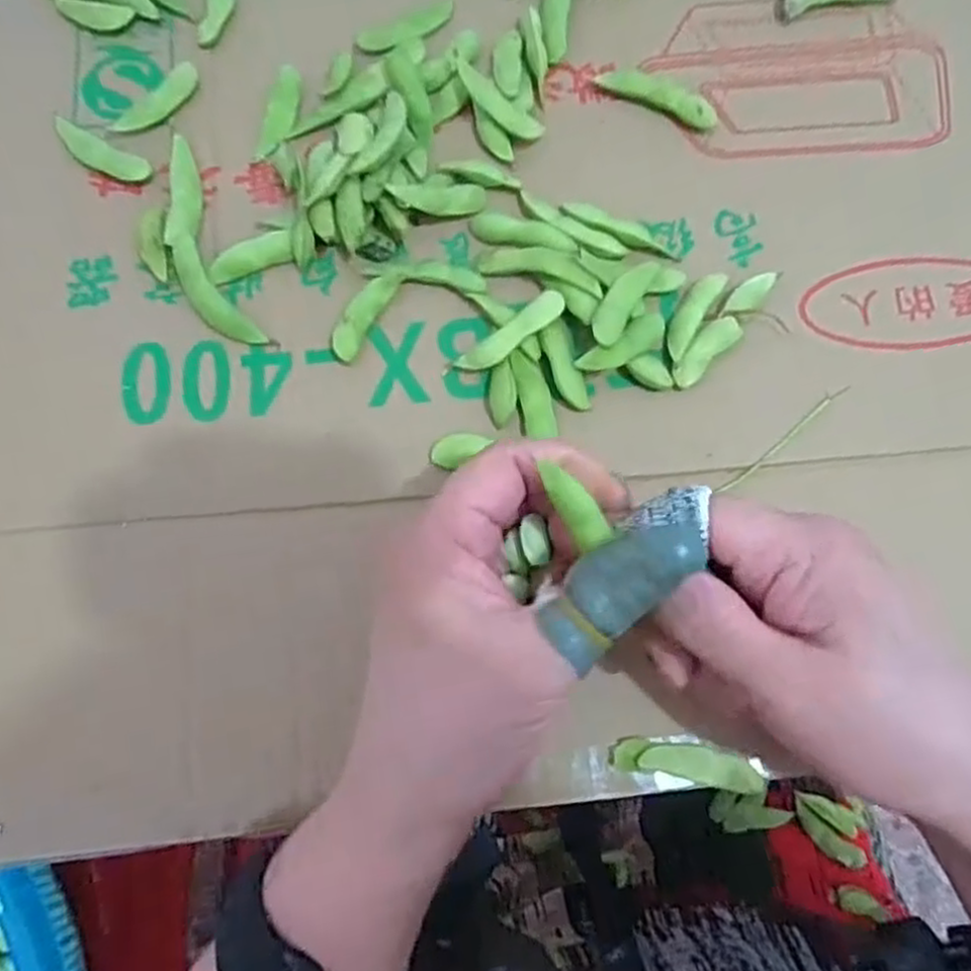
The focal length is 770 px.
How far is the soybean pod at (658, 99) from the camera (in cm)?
34.2
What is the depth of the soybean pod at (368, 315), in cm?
31.5
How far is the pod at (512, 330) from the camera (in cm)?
31.1
